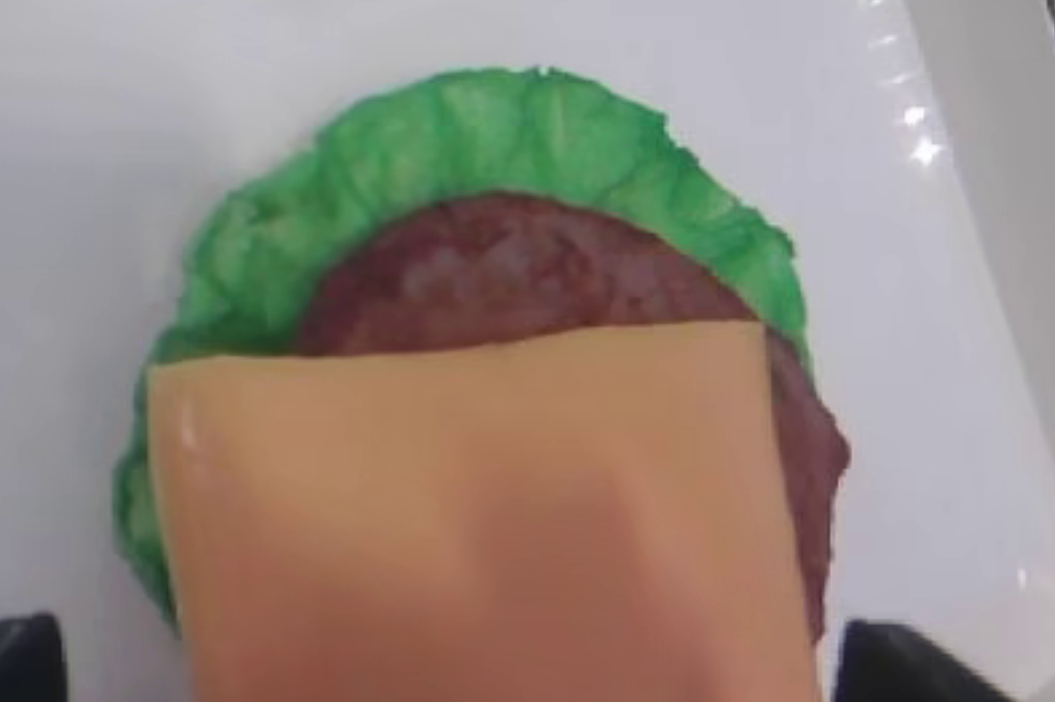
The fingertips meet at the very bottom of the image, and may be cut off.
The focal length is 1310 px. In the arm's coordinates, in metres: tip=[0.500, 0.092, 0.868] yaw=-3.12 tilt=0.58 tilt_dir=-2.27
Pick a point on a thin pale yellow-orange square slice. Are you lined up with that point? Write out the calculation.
Thin pale yellow-orange square slice: at (494, 671)
Spot straight below the gripper: (382, 641)
Gap right in the image ≈ 0.013 m
Gap up in the image ≈ -0.004 m
Image right, in the arm's axes = (cos(yaw), sin(yaw)) = (cos(-3.12), sin(-3.12)) = (-1.000, -0.022)
Image up, in the arm's axes = (-sin(yaw), cos(yaw)) = (0.022, -1.000)
Move = gap right × image right + gap up × image up = 0.013 × (-1.000, -0.022) + (-0.004) × (0.022, -1.000) = (-0.013, 0.004) m
Goal = tip + move = (0.500, 0.092) + (-0.013, 0.004) = (0.487, 0.096) m
Length of the move = √((-0.013)² + 0.004²) = 0.014 m
Lined up (within 0.02 m)? 0.014 < 0.02, so yes
